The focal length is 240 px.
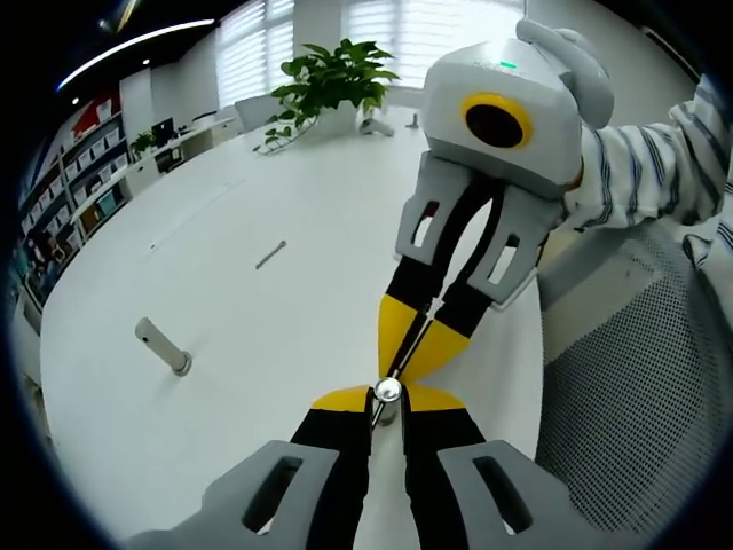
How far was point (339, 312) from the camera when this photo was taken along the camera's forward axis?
0.220 m

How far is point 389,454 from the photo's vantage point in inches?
5.40

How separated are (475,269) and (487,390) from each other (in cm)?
12.0

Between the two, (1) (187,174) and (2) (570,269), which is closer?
(2) (570,269)

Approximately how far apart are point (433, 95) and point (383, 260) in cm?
20.5

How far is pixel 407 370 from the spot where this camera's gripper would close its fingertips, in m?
0.016

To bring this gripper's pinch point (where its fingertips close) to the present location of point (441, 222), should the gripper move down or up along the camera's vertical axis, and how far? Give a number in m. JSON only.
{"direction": "up", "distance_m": 0.088}

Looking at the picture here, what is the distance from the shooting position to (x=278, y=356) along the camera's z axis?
184mm

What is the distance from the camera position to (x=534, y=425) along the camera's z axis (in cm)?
14.6

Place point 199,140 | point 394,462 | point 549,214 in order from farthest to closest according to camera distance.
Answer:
point 199,140 > point 394,462 > point 549,214

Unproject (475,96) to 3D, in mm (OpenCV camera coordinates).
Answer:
(32, -64, 62)

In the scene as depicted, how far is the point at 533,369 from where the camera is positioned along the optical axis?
18.2cm

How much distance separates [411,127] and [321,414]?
102.7cm

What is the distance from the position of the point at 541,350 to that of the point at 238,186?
580 millimetres

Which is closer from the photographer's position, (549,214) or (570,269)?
(549,214)

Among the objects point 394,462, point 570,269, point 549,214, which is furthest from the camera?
point 570,269

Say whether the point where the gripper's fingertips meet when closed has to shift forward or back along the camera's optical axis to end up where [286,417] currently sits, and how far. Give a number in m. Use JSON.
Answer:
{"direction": "forward", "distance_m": 0.034}

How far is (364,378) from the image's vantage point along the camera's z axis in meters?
0.177

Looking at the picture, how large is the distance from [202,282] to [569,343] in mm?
457

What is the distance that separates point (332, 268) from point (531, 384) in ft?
0.757

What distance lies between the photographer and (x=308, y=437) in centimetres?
6.4

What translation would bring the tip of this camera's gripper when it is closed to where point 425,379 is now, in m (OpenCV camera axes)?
(0.030, 0.020, 0.063)

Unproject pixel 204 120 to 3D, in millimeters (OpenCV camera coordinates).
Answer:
(-2386, -2135, 2035)

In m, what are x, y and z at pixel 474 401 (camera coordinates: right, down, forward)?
(0.072, 0.095, 0.165)

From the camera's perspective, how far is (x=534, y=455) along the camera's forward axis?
0.417 feet

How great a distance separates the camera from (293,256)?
0.890 feet
